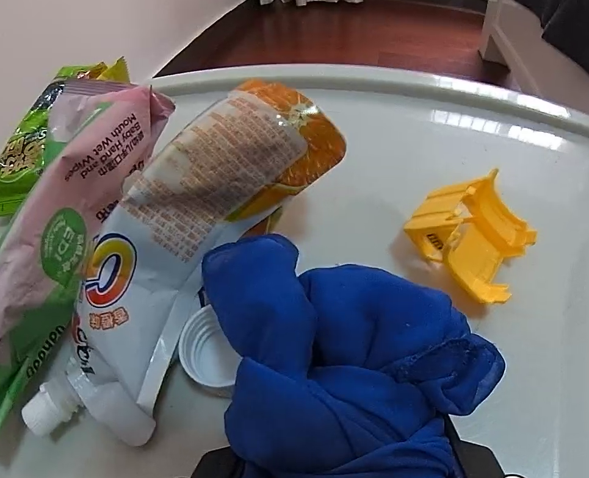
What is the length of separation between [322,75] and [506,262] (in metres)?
0.17

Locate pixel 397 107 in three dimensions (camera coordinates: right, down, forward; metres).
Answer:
(0.060, -0.084, 0.218)

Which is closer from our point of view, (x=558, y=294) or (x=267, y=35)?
(x=558, y=294)

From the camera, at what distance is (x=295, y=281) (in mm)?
99

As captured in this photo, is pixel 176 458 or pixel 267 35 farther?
pixel 267 35

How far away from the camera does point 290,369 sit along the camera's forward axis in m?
0.09

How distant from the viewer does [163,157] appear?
0.388 feet

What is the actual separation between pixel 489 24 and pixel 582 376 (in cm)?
126.5

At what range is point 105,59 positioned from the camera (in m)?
0.75

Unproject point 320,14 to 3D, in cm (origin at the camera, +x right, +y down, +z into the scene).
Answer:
(7.0, -97.7, 141.0)

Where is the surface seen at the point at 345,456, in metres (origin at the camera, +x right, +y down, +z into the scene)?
(0.010, 0.046, 0.070)

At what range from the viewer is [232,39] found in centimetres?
131.4

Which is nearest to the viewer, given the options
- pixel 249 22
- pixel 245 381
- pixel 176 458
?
pixel 245 381

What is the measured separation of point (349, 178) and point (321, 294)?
9.7 cm

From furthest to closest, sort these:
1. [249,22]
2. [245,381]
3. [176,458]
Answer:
1. [249,22]
2. [176,458]
3. [245,381]

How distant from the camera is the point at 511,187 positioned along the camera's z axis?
16.8 centimetres

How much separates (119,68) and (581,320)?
31.5 cm

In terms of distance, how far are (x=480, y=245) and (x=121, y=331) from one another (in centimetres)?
13.1

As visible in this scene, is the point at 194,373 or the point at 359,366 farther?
the point at 194,373

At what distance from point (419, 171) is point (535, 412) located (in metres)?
0.12

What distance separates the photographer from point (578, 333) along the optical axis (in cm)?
11.6

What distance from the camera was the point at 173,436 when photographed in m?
0.11

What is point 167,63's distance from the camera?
1.01 meters
